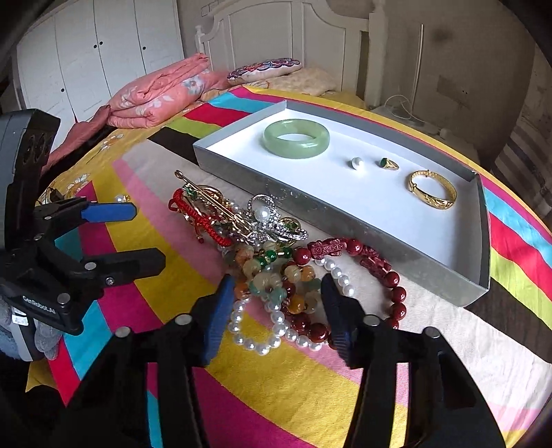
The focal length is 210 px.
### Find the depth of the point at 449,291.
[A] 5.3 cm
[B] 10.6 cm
B

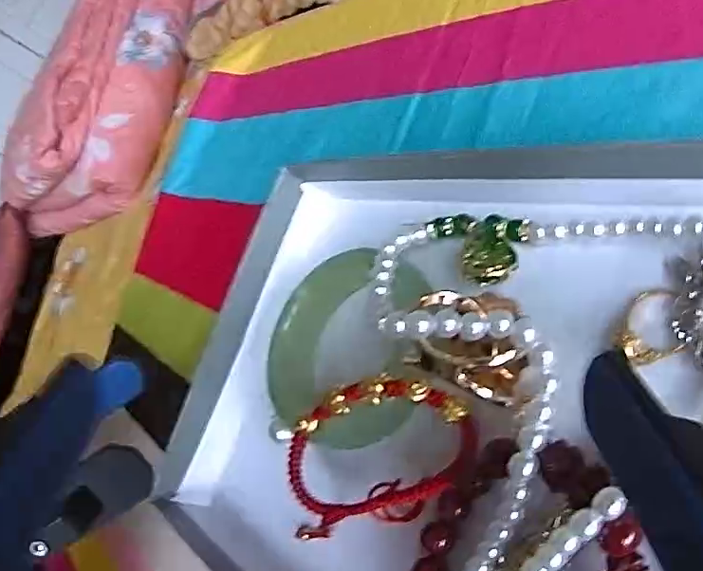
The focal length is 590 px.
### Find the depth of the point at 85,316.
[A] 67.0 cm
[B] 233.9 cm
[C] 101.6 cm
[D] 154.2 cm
C

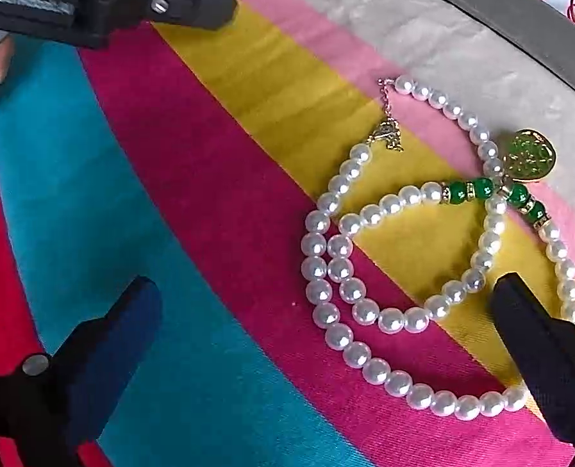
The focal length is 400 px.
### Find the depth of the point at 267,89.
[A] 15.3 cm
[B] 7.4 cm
A

